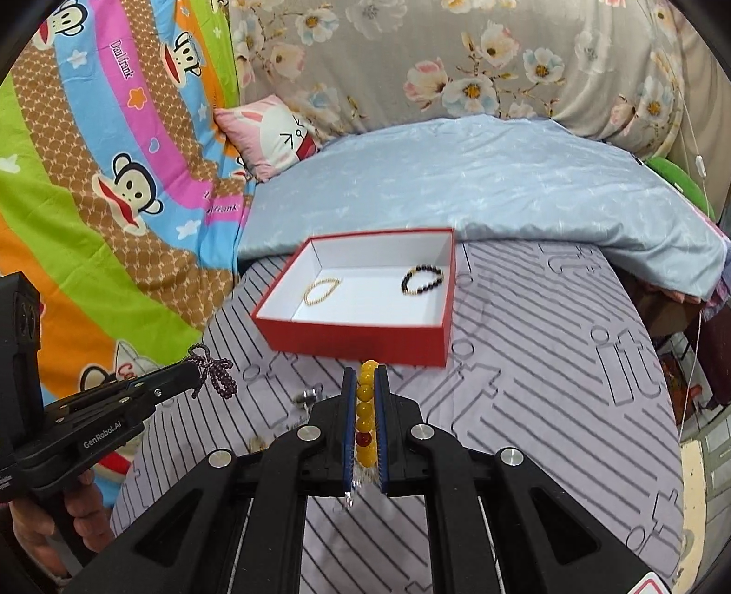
The point at (167,394) — depth?
1. 101 mm 2. 144 mm 3. 50 mm 4. 71 mm
2.
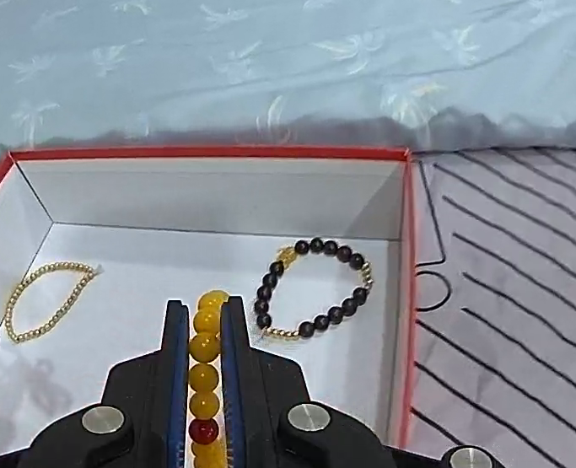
The point at (129,185) — depth?
1. 283 mm 2. 491 mm 3. 163 mm 4. 94 mm
1.
